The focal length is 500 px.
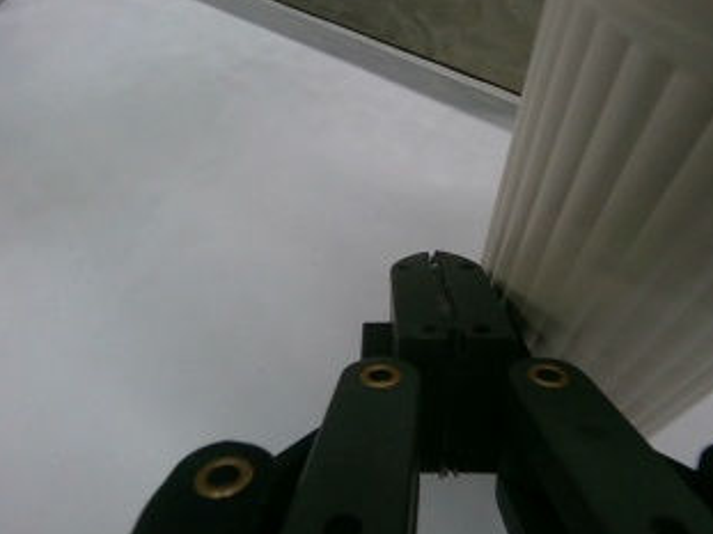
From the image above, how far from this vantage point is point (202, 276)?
171 millimetres

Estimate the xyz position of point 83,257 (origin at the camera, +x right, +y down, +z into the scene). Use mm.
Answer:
(-94, -3, 179)

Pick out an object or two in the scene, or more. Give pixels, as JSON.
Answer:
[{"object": "ribbed wall", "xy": [686, 198]}]

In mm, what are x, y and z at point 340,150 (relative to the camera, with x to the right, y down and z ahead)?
(-6, -47, 202)

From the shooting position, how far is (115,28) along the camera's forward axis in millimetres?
267

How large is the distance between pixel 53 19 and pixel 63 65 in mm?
48

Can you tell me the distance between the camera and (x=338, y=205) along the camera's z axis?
0.608 feet

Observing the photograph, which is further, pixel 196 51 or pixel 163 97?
pixel 196 51

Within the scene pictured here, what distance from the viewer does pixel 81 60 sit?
0.825 ft

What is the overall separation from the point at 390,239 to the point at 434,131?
0.059 m

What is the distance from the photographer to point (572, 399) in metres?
0.064

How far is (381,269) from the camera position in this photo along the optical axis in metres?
0.168

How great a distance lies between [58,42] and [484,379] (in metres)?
0.284

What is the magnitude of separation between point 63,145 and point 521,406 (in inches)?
8.63

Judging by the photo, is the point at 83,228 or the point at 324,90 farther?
the point at 324,90

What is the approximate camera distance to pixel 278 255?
17.4 centimetres

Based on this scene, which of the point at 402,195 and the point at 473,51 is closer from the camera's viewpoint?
the point at 402,195

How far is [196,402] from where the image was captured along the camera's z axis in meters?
0.146
